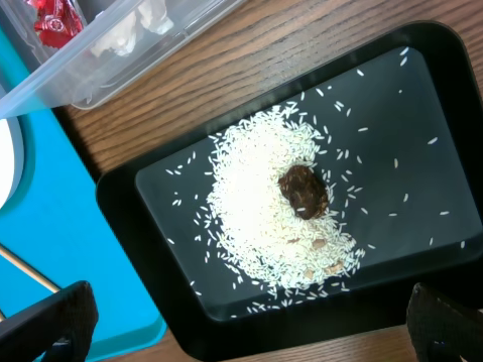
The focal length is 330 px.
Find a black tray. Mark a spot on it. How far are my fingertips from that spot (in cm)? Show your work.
Where the fingertips would meet: at (249, 300), depth ≈ 9.5 cm
Black tray: at (454, 120), depth ≈ 21.5 cm
Ahead = object depth - fingertip depth = 21.5 - 9.5 = 12.0 cm
Right of the fingertips ≈ 13.5 cm
Down from the fingertips ≈ -7.4 cm
Straight-line distance = √(ahead² + right² + down²) = √(12.0² + 13.5² + (-7.4)²) = 19.5 cm
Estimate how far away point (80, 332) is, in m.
0.087
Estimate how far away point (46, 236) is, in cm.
33.5
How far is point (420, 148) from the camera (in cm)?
22.7
